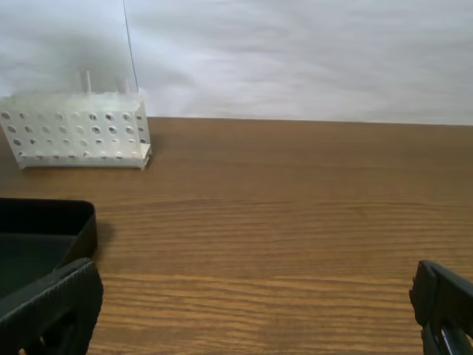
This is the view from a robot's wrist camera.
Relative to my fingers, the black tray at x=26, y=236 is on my left.
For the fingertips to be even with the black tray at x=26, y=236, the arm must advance 6.5in.
